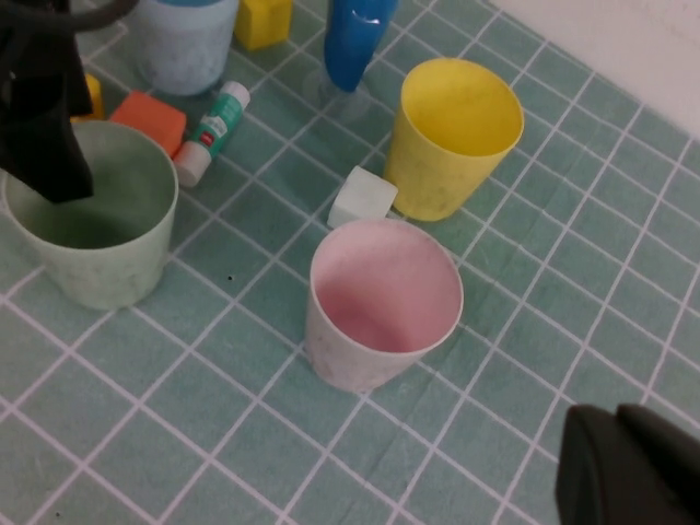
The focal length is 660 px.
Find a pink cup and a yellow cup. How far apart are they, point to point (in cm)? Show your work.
Pink cup: pixel (387, 294), depth ≈ 39.6 cm
Yellow cup: pixel (457, 125), depth ≈ 45.7 cm
Difference across the image ≈ 12.6 cm
Depth difference = 45.7 − 39.6 = 6.1 cm
Total distance = √(difference across the image² + depth difference²) = √(12.6² + 6.1²) = 14.0 cm
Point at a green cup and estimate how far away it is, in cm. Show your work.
Pixel: (117, 272)
Edges: (43, 262), (171, 163)
Apparent size = √((171 − 43)² + (262 − 163)²) = 162 px
Physical size ≈ 8.1 cm
Depth = focal length × physical size / apparent size = 660 × 8.1 / 162 = 33.0 cm
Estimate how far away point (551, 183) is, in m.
0.52
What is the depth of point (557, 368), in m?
0.44
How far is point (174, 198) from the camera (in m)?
0.34
